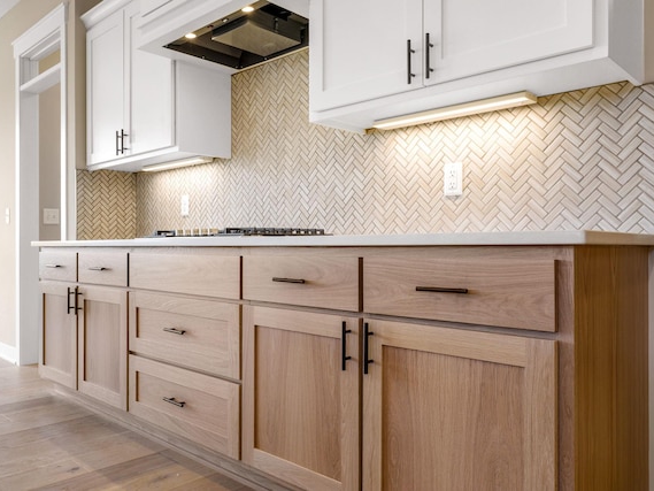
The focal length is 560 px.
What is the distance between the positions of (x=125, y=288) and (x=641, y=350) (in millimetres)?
1982

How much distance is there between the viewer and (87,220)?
344 cm

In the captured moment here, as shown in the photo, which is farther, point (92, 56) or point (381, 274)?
point (92, 56)

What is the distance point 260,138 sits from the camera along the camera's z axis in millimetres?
2788

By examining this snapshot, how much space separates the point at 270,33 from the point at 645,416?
6.51ft

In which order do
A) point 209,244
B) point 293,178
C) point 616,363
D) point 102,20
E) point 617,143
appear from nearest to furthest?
point 616,363
point 617,143
point 209,244
point 293,178
point 102,20

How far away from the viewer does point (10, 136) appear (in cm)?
424

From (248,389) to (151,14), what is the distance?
69.5 inches

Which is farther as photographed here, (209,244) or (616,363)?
(209,244)

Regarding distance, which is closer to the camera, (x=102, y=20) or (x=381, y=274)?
(x=381, y=274)

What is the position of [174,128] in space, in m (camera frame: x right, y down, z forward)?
(-0.77, -0.59, 2.79)

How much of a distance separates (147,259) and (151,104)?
1.03m

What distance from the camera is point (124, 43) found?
10.2 feet

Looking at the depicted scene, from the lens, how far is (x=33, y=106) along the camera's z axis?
4133 mm

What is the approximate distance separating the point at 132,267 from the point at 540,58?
1.79 meters

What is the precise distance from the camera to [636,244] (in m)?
1.46

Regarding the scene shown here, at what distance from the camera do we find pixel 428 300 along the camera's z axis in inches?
54.6

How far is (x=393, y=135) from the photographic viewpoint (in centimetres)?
221

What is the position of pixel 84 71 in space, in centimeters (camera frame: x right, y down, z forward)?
(-152, -109, 346)

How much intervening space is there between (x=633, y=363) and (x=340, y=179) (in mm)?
1321

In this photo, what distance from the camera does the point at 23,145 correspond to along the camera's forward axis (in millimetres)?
4058

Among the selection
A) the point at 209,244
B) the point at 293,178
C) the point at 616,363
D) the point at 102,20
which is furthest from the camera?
the point at 102,20

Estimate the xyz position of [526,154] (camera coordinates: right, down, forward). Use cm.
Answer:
(66, -30, 185)
